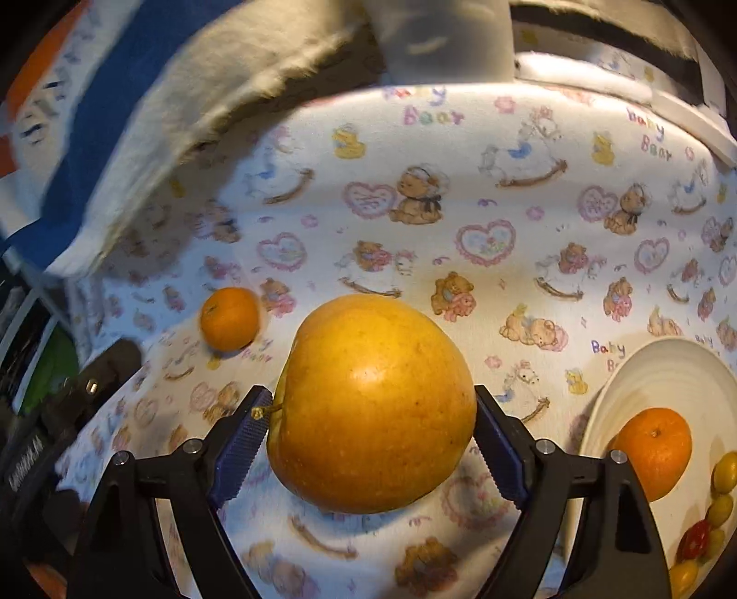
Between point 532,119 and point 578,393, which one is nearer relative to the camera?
point 532,119

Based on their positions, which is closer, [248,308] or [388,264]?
[388,264]

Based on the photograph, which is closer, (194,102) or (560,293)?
(194,102)

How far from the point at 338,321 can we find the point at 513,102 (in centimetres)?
12.5

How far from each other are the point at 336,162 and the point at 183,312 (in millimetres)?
227

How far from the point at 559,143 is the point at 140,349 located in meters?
0.230

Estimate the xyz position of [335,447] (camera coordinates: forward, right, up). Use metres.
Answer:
(0.069, -0.009, -0.037)

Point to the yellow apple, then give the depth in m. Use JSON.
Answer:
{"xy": [373, 406], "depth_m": 0.070}

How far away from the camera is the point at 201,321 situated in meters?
0.193

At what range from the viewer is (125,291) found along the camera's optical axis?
0.817ft

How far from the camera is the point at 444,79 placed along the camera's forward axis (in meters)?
0.102

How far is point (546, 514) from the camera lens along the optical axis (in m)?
0.043

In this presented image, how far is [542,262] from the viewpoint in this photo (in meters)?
0.152

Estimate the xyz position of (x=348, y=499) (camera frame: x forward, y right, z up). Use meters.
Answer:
(0.072, -0.006, -0.057)

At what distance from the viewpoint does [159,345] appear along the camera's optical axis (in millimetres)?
240

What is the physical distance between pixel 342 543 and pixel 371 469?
8.5 centimetres

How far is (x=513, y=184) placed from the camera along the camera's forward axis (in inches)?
4.75

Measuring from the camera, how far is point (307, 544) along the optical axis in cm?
10.8
